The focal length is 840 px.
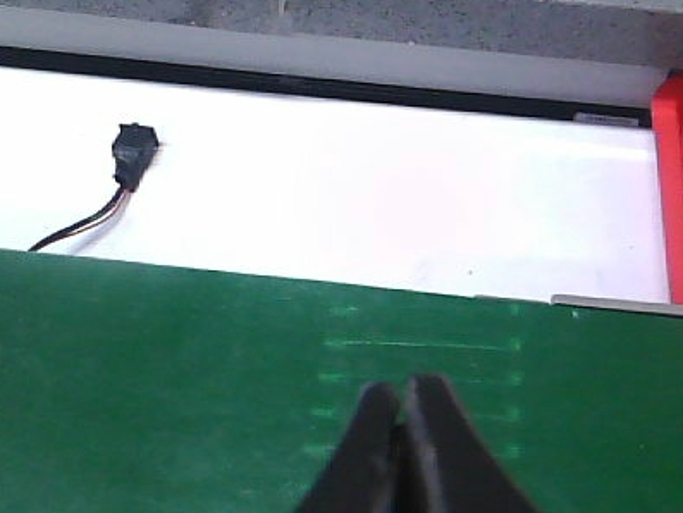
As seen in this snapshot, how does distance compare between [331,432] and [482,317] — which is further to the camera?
[482,317]

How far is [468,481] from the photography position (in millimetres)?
85

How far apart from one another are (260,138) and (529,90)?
0.16 meters

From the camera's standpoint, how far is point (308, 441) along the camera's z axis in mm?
323

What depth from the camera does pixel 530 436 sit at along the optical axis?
32.0 centimetres

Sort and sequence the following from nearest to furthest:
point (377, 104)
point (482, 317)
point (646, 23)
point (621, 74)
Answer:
point (482, 317), point (646, 23), point (621, 74), point (377, 104)

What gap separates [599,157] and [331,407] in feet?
0.81

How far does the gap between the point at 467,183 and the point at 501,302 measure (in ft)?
0.46

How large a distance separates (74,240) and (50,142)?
0.08 m

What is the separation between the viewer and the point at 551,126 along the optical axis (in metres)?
0.50

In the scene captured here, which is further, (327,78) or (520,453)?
(327,78)

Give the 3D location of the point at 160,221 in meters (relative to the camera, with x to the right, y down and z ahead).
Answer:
(-0.099, -0.020, 0.472)

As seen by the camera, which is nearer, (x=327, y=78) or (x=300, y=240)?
(x=300, y=240)

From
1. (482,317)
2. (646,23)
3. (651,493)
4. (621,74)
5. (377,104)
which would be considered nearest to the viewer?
(651,493)

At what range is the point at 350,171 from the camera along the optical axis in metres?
0.49

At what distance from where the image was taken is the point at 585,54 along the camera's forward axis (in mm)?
448

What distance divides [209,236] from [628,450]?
0.25 meters

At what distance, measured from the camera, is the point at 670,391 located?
12.90 inches

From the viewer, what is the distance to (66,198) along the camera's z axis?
0.48 meters

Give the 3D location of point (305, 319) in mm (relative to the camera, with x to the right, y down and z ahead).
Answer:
(-15, 26, 352)

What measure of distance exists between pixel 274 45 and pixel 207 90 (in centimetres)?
5.6

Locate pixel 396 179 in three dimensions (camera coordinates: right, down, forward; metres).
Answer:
(0.032, -0.044, 0.483)

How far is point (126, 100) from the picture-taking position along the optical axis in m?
0.53
